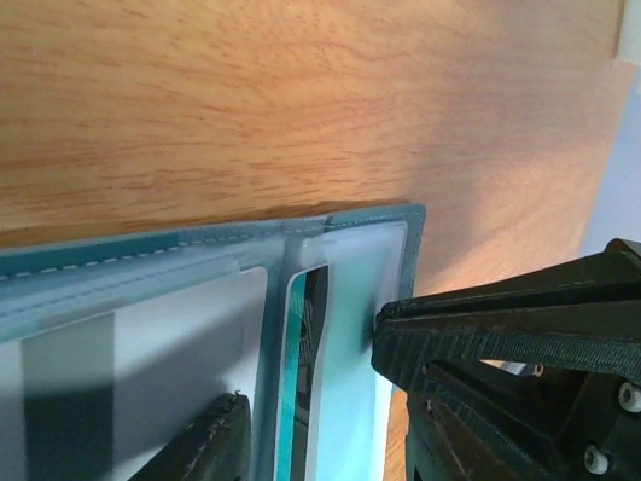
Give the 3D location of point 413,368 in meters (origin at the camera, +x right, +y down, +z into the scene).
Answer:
(0.026, 0.036, 0.131)

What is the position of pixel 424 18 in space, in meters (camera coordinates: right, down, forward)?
(0.029, -0.062, 0.132)

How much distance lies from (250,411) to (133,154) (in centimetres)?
5.8

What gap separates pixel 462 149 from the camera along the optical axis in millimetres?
182

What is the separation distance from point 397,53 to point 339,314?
7.1 cm

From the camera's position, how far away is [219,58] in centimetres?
8.2

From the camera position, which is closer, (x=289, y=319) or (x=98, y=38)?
(x=98, y=38)

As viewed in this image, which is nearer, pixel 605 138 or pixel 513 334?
pixel 513 334

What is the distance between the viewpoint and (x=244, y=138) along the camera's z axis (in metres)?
0.091

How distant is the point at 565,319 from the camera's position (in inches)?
4.60

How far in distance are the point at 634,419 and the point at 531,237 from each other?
0.234m

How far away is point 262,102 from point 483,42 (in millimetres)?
112

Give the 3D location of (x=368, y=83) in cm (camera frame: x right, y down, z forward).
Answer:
(1.2, -3.9, 12.0)

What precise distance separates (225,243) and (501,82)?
0.155 metres

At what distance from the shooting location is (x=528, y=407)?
142 mm

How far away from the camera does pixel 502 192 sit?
242mm

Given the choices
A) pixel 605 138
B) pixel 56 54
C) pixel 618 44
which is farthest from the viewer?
pixel 605 138

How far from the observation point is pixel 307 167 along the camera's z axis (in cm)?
10.9

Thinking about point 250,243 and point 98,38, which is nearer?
point 98,38

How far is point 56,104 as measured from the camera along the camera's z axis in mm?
63

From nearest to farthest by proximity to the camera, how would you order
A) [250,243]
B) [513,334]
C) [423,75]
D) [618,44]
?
[250,243], [513,334], [423,75], [618,44]

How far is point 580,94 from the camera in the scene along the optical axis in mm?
327

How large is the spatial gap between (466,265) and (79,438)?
0.192 m
